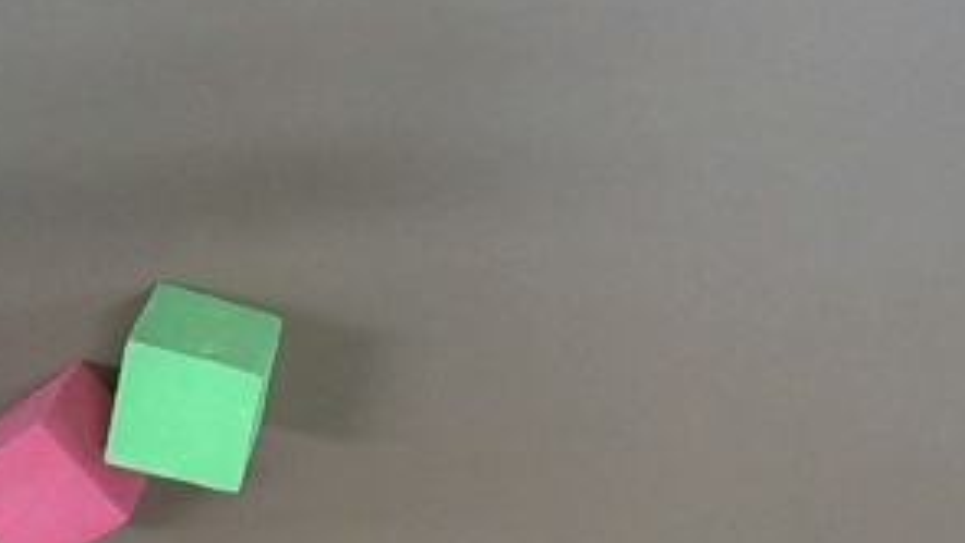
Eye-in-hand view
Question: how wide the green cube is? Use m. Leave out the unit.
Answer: 0.060

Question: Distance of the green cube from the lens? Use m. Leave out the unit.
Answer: 0.525

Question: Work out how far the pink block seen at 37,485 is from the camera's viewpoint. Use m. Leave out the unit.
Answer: 0.545

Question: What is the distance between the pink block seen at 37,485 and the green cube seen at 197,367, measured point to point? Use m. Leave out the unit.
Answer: 0.093

